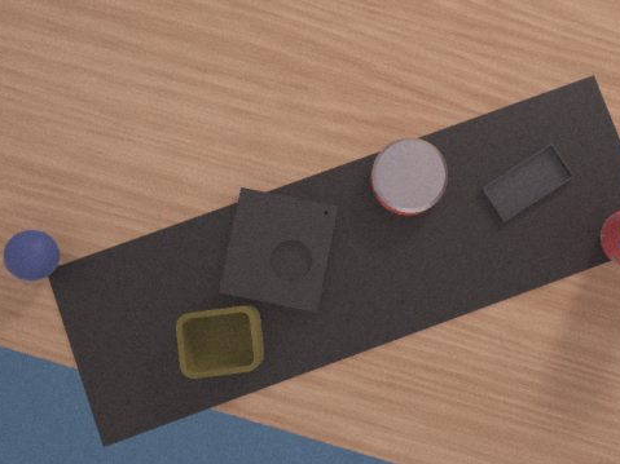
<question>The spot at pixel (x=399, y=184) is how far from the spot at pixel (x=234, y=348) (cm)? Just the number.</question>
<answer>26.1</answer>
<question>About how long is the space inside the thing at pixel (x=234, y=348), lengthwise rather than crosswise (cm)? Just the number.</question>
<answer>7.3</answer>
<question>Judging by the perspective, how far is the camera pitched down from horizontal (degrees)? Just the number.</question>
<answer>84</answer>
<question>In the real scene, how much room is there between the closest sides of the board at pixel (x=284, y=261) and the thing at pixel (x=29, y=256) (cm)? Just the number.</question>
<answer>18.0</answer>
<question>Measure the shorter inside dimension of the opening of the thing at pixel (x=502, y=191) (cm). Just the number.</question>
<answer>4.3</answer>
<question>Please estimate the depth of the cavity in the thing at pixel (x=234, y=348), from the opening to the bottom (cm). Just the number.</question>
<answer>3.6</answer>
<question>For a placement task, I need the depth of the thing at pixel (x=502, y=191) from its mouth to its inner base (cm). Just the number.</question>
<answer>0.8</answer>
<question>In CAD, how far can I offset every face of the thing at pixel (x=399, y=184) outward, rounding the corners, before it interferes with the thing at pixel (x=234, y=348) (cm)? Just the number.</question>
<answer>18.7</answer>
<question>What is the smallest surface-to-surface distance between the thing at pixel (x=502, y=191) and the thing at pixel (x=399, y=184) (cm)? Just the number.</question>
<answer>4.3</answer>
